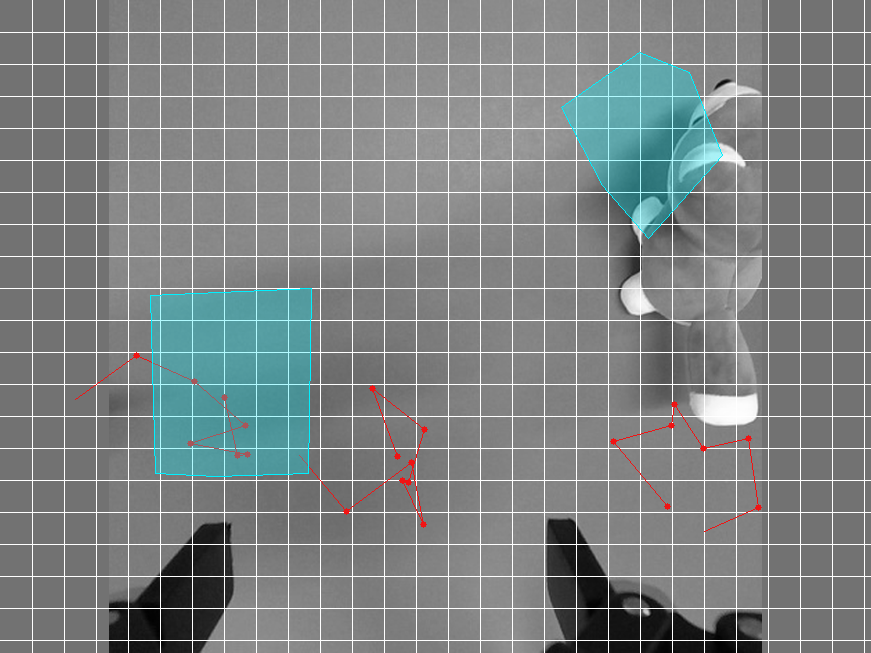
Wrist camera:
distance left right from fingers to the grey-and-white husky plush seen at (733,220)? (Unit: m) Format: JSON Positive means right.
{"right_m": 0.233}
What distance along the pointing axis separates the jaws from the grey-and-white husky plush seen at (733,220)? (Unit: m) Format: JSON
{"estimate_m": 0.228}
